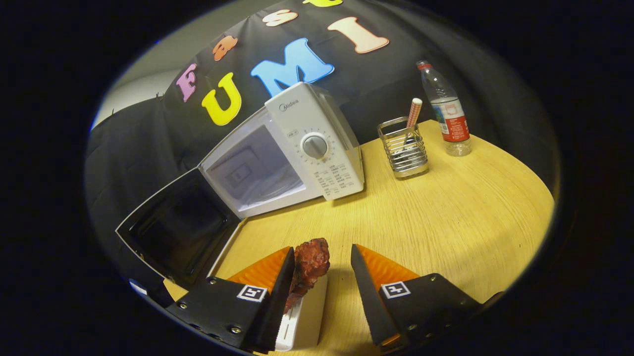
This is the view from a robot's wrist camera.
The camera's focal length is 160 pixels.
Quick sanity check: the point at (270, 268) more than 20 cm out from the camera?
nope
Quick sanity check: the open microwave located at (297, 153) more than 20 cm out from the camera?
yep
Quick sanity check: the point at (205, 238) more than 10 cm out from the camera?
yep
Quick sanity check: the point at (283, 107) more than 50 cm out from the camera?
nope
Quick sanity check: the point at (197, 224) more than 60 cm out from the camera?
nope
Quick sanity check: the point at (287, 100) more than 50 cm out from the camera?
nope
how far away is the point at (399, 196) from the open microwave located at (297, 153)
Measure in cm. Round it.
19
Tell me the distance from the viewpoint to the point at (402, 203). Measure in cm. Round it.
22
